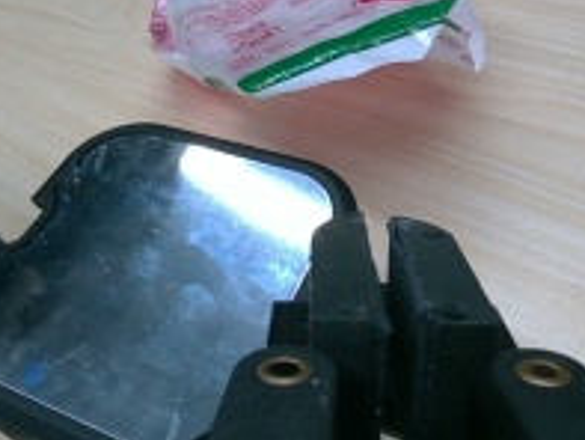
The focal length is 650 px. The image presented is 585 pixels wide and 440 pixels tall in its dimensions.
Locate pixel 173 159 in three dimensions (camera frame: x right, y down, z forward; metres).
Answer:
(-0.027, -0.014, 0.149)

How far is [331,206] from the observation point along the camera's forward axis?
12.6 cm

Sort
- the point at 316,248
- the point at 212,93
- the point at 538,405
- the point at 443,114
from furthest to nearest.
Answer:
the point at 212,93
the point at 443,114
the point at 316,248
the point at 538,405

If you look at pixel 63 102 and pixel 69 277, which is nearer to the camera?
pixel 69 277

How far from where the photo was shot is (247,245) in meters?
0.12

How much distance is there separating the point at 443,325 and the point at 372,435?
0.053ft

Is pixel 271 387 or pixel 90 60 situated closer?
pixel 271 387

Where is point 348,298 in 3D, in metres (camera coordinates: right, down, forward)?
(0.007, 0.010, 0.079)

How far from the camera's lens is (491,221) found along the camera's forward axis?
232 millimetres

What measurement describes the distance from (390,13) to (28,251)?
0.431 feet

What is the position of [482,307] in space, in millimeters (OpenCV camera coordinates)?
(23, 10, 76)

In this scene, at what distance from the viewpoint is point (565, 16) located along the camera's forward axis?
29.8cm

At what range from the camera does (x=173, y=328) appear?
0.11 m

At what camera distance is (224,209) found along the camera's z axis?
0.13 m

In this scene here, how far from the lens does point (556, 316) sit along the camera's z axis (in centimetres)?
20.1

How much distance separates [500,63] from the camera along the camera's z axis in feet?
0.94

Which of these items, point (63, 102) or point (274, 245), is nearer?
point (274, 245)

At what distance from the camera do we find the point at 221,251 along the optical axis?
0.12m

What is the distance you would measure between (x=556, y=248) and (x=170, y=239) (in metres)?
0.15

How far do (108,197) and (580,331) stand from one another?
0.14 metres

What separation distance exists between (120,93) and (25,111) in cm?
5.5

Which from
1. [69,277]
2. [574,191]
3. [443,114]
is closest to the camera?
[69,277]

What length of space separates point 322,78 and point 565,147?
11.4 cm
